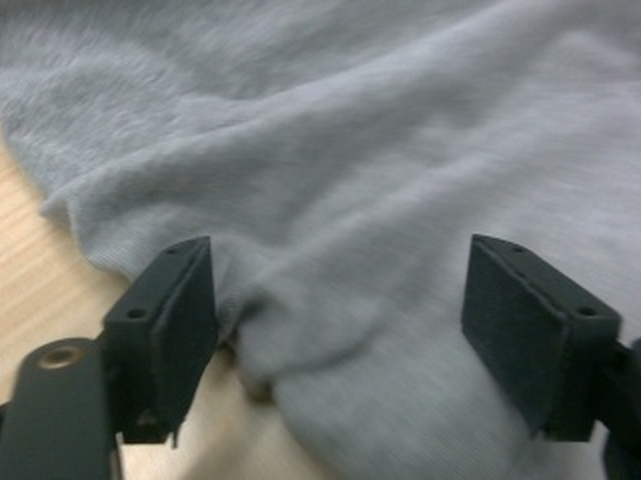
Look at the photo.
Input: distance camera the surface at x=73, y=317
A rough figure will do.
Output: Measured from the camera, the surface at x=73, y=317 is 12 cm away.
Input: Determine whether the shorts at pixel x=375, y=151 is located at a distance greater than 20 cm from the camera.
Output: No
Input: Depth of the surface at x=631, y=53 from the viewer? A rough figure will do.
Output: In this image, the depth of the surface at x=631, y=53 is roughly 17 cm.
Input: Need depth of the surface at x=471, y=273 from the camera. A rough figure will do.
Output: In camera coordinates, the surface at x=471, y=273 has a depth of 9 cm.
